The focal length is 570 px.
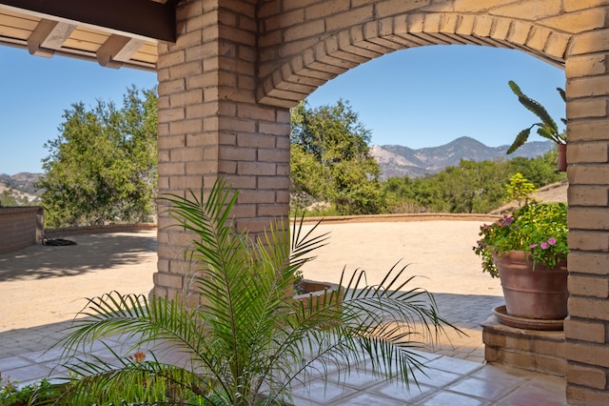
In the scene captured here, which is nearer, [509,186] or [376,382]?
[376,382]

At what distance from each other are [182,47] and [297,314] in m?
2.67

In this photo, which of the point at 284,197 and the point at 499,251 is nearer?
the point at 499,251

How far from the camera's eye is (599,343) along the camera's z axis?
8.75 feet

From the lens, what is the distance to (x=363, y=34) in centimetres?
349

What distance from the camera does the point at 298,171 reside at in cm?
2255

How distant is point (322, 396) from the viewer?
2.99m

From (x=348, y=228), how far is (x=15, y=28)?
40.4 feet

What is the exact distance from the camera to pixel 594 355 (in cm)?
268

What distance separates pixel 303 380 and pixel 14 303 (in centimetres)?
490

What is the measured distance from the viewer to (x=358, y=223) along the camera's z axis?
1705cm

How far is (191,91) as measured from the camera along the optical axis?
4031 millimetres

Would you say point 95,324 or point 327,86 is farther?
point 327,86

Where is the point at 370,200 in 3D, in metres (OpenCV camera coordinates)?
(2.60, -0.09, 22.23)

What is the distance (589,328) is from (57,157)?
21923 mm

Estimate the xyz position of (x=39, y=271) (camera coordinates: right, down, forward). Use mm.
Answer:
(-4492, 1153, 9578)

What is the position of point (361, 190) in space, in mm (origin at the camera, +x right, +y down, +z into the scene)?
(2234, -507, 22297)

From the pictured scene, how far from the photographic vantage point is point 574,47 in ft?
8.96

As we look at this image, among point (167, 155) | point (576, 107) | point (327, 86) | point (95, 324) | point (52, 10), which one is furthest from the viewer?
point (327, 86)

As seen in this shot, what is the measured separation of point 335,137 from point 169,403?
22244 mm

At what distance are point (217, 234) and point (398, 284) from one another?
273 inches

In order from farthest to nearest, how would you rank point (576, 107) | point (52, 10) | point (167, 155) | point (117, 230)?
1. point (117, 230)
2. point (167, 155)
3. point (52, 10)
4. point (576, 107)

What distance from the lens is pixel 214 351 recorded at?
7.00ft
